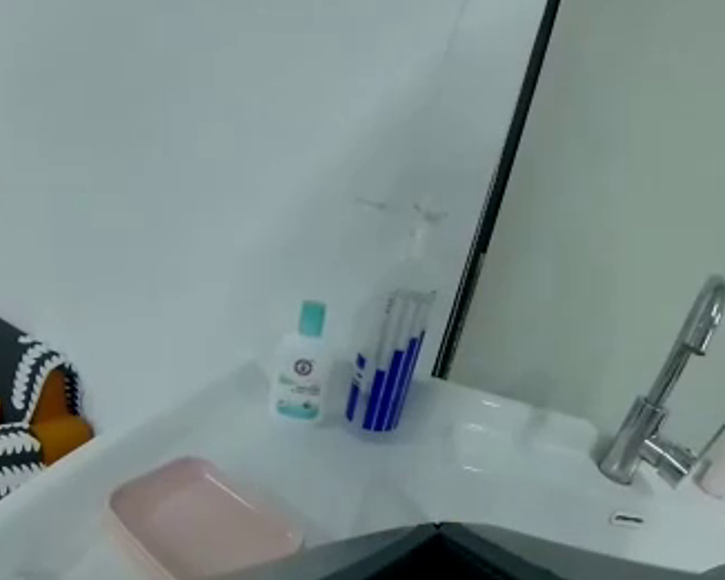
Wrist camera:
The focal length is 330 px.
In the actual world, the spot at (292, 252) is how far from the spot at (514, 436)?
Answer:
364 millimeters
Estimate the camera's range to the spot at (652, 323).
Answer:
465 millimeters
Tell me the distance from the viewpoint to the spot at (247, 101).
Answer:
447 millimeters
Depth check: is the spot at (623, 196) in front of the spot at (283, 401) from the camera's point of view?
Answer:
No
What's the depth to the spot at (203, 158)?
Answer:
469 millimeters
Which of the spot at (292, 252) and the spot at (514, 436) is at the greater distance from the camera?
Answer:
The spot at (292, 252)
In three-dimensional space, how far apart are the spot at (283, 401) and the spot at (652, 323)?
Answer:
619 millimeters
